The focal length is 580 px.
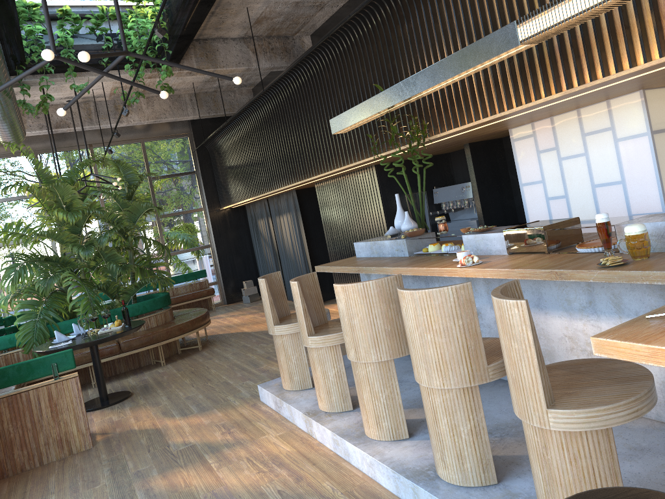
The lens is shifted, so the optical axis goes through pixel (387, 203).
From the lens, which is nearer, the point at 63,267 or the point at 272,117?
the point at 63,267

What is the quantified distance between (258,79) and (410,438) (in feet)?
31.4

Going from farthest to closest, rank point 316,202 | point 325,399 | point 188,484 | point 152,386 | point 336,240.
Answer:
point 316,202, point 336,240, point 152,386, point 325,399, point 188,484

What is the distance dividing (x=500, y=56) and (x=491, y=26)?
91cm

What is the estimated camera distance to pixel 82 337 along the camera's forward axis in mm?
5996

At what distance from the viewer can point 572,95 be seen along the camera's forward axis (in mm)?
4013

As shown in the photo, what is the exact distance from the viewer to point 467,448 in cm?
274

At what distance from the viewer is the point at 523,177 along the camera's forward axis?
5899 millimetres

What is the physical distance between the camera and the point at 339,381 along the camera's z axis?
4.09m

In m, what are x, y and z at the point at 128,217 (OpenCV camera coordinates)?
(-3.83, 0.21, 8.53)

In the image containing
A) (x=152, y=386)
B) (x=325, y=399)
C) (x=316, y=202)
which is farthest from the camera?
(x=316, y=202)

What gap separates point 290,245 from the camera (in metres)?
10.5

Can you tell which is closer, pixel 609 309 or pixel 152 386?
pixel 609 309

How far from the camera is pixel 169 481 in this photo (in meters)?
3.86

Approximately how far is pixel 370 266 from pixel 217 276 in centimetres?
859

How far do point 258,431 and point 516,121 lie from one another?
338 cm

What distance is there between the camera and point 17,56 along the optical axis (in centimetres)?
676

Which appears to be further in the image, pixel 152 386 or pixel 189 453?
pixel 152 386

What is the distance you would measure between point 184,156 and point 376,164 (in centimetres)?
667

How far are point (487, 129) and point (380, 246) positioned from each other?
1.50 m

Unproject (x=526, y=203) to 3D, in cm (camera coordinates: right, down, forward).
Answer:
(143, 0, 592)

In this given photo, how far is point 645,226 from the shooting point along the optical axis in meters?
2.75

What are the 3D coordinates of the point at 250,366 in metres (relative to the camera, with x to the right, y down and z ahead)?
(-1.55, 1.85, 6.55)
